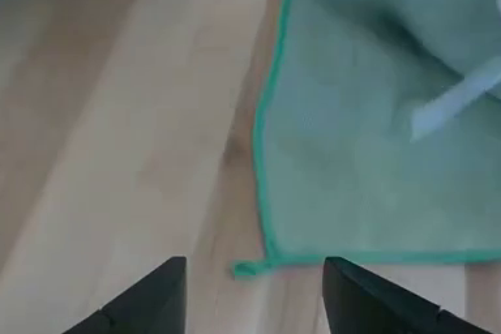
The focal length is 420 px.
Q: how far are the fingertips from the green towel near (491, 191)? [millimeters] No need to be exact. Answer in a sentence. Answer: Distance from the claw tips to the green towel near (491, 191) is estimated at 272 mm.
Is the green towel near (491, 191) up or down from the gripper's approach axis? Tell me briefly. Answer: The gripper should go down.
